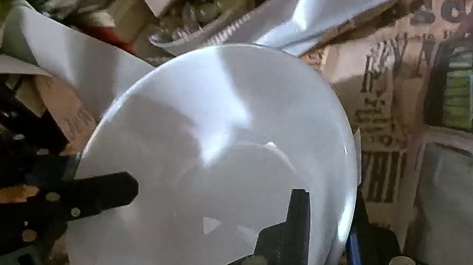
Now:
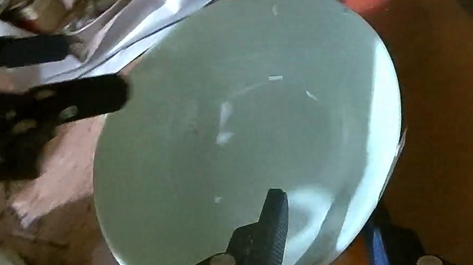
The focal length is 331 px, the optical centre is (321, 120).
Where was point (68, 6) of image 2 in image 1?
[155, 13]
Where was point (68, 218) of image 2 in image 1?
out of view
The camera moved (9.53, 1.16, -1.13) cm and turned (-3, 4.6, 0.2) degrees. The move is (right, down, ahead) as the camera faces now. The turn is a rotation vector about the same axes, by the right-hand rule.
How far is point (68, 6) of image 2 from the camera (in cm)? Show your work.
Same point in image 1: (155, 13)
Lens distortion: too large to triangulate
Estimated depth ≈ 25.5 cm
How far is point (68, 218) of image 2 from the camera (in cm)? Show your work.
Same point in image 1: out of view, so can't triangulate
Estimated depth ≈ 17.8 cm
